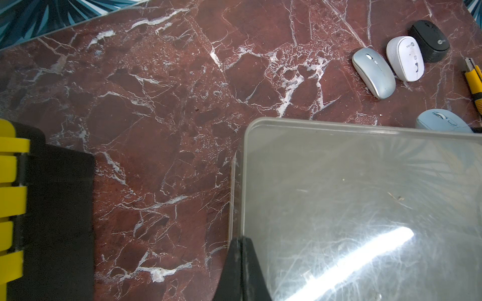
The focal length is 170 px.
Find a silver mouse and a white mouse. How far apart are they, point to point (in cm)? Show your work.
Silver mouse: at (372, 67), depth ≈ 34.8 cm
White mouse: at (404, 54), depth ≈ 35.5 cm
Gap in the image plane ≈ 7.9 cm
Depth gap = 35.5 - 34.8 = 0.7 cm
Total distance = sqrt(gap in the image plane^2 + depth gap^2) = sqrt(7.9^2 + 0.7^2) = 7.9 cm
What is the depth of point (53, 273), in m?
0.20
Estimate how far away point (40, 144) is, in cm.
18.8
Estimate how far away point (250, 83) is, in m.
0.34
